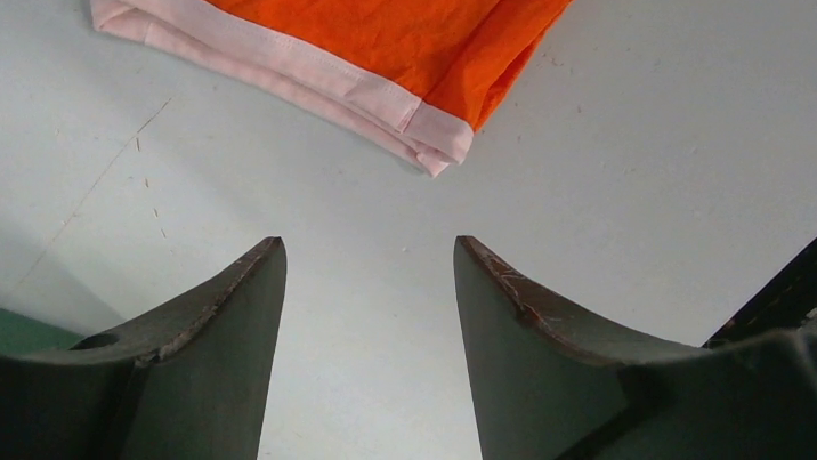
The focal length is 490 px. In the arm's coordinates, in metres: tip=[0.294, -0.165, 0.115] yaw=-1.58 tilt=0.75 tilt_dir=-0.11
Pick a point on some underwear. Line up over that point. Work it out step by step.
Underwear: pixel (378, 14)
Where the gripper would land: (353, 198)
Offset right in the image ≈ 0.012 m
Offset up in the image ≈ 0.089 m
Image right, in the arm's axes = (cos(yaw), sin(yaw)) = (cos(-1.58), sin(-1.58)) = (-0.009, -1.000)
Image up, in the arm's axes = (-sin(yaw), cos(yaw)) = (1.000, -0.009)
Move = offset right · image right + offset up · image up = 0.012 · (-0.009, -1.000) + 0.089 · (1.000, -0.009) = (0.089, -0.013) m
New position = tip + move = (0.294, -0.165) + (0.089, -0.013) = (0.383, -0.178) m
Distance to move = √(0.089² + (-0.013)²) = 0.090 m
Lined up before moving (within 0.02 m)? 0.090 ≥ 0.02, so no
